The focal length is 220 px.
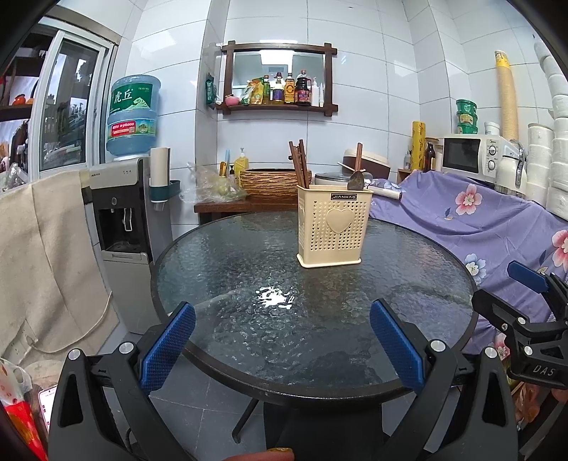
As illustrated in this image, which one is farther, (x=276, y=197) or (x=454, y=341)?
(x=276, y=197)

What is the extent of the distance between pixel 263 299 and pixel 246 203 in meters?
0.737

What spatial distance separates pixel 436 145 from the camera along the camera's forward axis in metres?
1.049

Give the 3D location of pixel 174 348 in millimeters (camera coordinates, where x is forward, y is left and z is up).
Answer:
(81, 49, -50)

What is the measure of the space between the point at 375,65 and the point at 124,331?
2444 millimetres

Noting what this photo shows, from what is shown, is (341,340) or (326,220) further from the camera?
(326,220)

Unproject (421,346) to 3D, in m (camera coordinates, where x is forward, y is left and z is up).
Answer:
(0.065, -0.054, -0.042)

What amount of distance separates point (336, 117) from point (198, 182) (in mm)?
983

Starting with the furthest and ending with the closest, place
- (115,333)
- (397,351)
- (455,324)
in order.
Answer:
(115,333)
(455,324)
(397,351)

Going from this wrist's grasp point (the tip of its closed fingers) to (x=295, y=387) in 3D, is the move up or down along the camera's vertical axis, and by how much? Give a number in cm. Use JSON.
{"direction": "down", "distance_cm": 11.6}

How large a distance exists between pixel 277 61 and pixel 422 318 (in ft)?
5.236

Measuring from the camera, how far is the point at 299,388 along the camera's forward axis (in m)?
0.182

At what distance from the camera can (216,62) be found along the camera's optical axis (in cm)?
102.2

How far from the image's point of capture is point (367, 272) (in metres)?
0.422

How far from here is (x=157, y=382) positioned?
62 millimetres

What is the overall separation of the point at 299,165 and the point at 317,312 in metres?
0.274

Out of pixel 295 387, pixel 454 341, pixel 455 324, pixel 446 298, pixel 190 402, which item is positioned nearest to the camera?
pixel 295 387

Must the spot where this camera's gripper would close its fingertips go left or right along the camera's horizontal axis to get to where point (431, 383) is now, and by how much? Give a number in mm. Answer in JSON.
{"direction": "right", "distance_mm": 48}

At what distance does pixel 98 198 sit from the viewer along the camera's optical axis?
0.714 m

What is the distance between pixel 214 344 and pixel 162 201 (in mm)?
779

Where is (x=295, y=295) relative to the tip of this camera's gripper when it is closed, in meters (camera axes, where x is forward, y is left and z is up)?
(0.218, -0.020, -0.059)

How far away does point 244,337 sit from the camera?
25.7 centimetres

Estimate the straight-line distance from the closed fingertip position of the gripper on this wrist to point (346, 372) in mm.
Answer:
153

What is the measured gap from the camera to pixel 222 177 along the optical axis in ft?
3.580

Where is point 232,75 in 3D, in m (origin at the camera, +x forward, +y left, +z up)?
(1.120, 0.340, 1.082)

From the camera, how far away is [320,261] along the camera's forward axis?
0.438 meters
